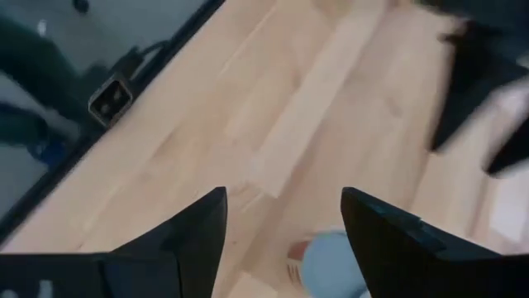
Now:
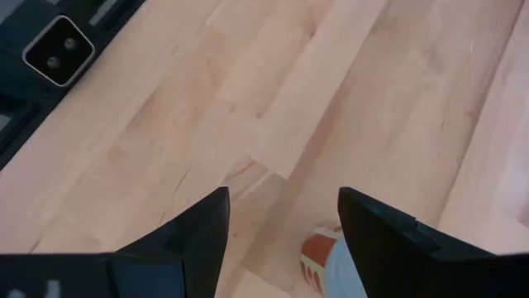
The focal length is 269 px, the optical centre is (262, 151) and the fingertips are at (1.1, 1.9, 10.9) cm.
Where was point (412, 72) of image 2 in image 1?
[377, 115]
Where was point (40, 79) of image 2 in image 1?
[94, 122]
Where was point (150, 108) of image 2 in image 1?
[171, 142]
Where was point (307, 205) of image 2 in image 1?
[292, 219]
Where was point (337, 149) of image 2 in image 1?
[316, 176]
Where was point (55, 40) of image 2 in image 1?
[109, 93]
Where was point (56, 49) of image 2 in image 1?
[108, 99]
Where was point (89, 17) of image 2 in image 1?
[130, 76]
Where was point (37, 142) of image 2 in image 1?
[85, 167]
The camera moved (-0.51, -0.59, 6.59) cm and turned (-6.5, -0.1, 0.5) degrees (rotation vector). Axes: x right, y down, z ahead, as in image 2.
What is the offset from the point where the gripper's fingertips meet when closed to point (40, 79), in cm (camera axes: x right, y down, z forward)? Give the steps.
Match in image 1: (94, 122)
Lens distortion: small
With the camera's turn undone = (94, 122) rotated by (6.5, 0.1, -0.5) degrees = (91, 92)
Disparity in x = 91 − 40 = 51 px
Pixels from centre = 91 − 262 = -171 px
Depth = (focal length × move right − pixels from centre × move ahead) / disparity = (269 × (-0.51) − (-171) × 6.59) / 51 = (-137.19 − (-1126.89)) / 51 = 989.7 / 51 = 19.4 cm
Right of the camera ≈ -16.2 cm
Down from the camera ≈ -5.2 cm
From the fingertips = (right, down, depth) − fingertips = (-16.2, -5.2, 19.4) − (1.1, 1.9, 10.9) = (-17.3, -7.1, 8.5) cm
Would closing now pinch that exact spot? no
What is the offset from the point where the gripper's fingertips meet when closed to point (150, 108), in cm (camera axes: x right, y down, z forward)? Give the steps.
Match in image 1: (171, 142)
Lens distortion: small
With the camera's turn undone = (171, 142) rotated by (6.5, 0.1, -0.5) degrees = (170, 112)
Disparity in x = 170 − 150 = 20 px
Pixels from centre = 170 − 262 = -92 px
Depth = (focal length × move right − pixels from centre × move ahead) / disparity = (269 × (-0.51) − (-92) × 6.59) / 20 = (-137.19 − (-606.28)) / 20 = 469.09 / 20 = 23.5 cm
Right of the camera = (x − centre x) × depth / focal length = (150 − 262) × 23.5 / 269 = -9.8 cm
Down from the camera = (y − centre y) × depth / focal length = (108 − 151) × 23.5 / 269 = -3.8 cm
From the fingertips = (right, down, depth) − fingertips = (-9.8, -3.8, 23.5) − (1.1, 1.9, 10.9) = (-10.9, -5.7, 12.6) cm
Would closing now pinch that exact spot? no
